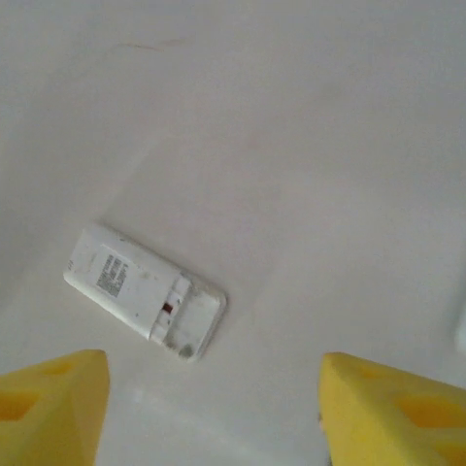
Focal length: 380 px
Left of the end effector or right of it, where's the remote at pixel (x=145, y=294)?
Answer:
Left.
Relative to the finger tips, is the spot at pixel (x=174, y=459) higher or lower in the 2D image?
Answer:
The spot at pixel (x=174, y=459) is lower in the 2D image.
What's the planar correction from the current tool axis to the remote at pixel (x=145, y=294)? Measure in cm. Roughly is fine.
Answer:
Shift 5 centimetres left and 9 centimetres down.
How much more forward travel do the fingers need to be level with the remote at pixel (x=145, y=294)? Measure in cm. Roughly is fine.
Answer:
I'd say 15 centimetres.
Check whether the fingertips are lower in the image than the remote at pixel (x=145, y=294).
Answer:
Yes.
